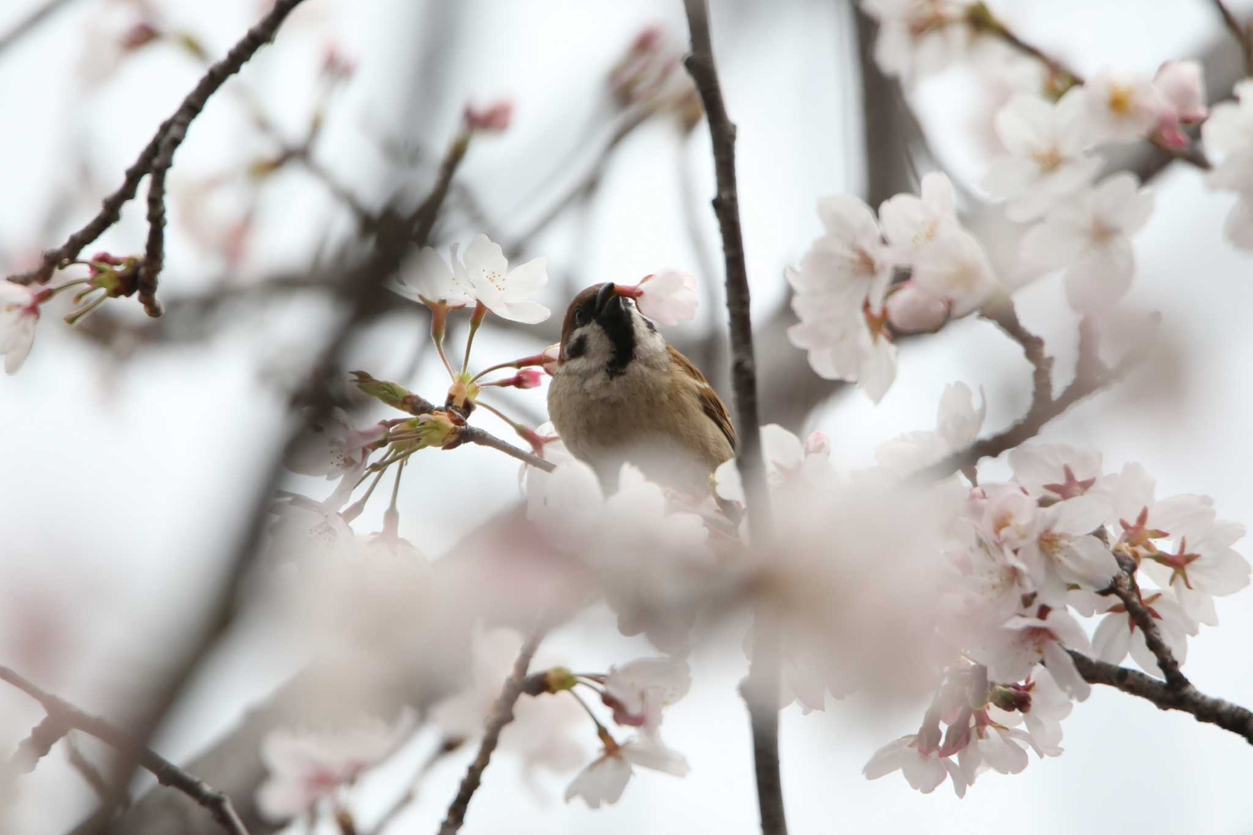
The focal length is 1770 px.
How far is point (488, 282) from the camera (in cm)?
45.7
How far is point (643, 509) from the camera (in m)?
0.401
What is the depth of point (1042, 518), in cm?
39.9
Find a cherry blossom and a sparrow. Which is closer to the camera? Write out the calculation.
Cherry blossom: at (322, 761), depth ~ 52.3 cm
Sparrow: at (633, 398), depth ~ 69.2 cm
Compare the depths: 52.3 < 69.2
Closer to the camera: cherry blossom
